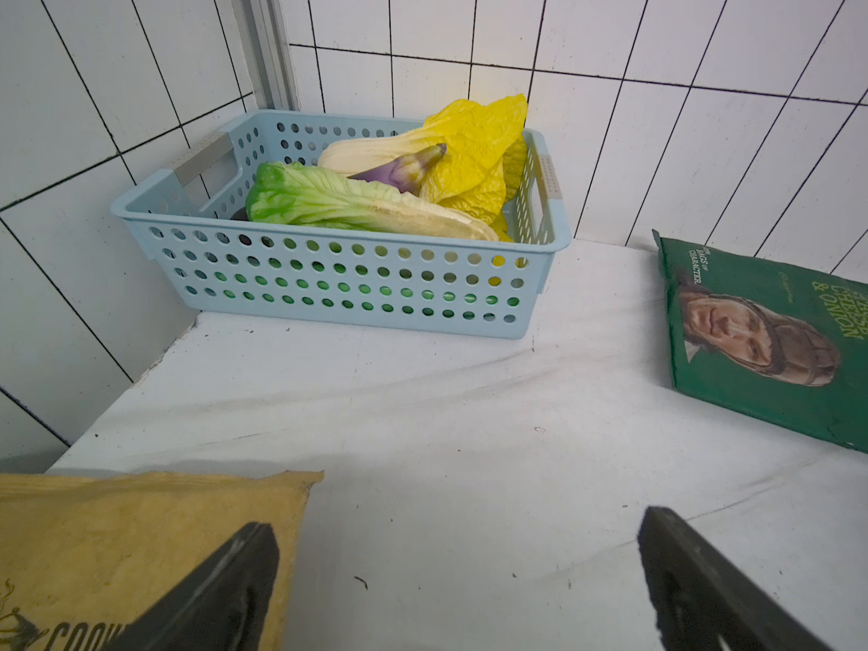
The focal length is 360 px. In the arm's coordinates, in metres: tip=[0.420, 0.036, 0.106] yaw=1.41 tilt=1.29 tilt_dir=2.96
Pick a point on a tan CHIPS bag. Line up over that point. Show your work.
Tan CHIPS bag: at (67, 541)
Going straight down, the gripper lands at: (418, 615)
Gap right in the picture ≈ -0.162 m
Gap up in the picture ≈ 0.023 m
Picture right, in the arm's axes = (cos(yaw), sin(yaw)) = (cos(1.41), sin(1.41)) = (0.160, 0.987)
Picture up, in the arm's axes = (-sin(yaw), cos(yaw)) = (-0.987, 0.160)
Move = gap right × picture right + gap up × picture up = -0.162 × (0.160, 0.987) + 0.023 × (-0.987, 0.160) = (-0.049, -0.156) m
Goal = tip + move = (0.420, 0.036) + (-0.049, -0.156) = (0.371, -0.120) m
Length of the move = √((-0.049)² + (-0.156)²) = 0.164 m
Already lined up (within 0.02 m)? 0.164 ≥ 0.02, so no
